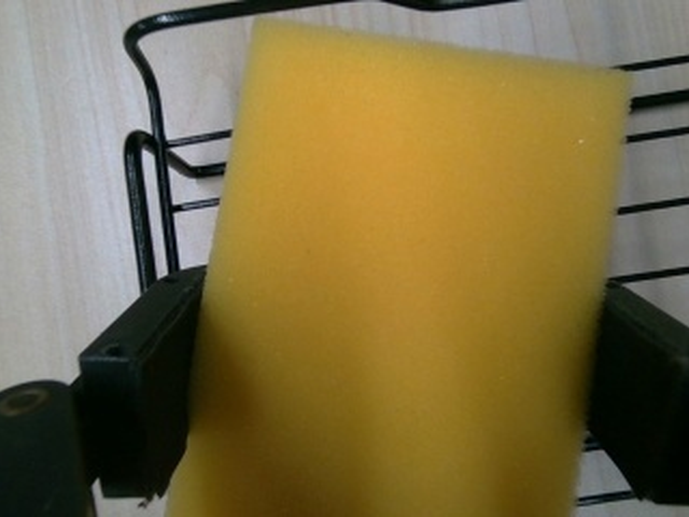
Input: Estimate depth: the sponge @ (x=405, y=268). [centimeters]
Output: 7.6 centimeters
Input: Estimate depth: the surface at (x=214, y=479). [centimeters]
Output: 7.9 centimeters
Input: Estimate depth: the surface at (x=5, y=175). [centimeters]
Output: 15.8 centimeters
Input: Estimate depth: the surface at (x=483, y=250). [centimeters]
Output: 7.5 centimeters
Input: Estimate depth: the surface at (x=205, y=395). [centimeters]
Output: 7.9 centimeters
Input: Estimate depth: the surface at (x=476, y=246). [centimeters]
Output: 7.5 centimeters
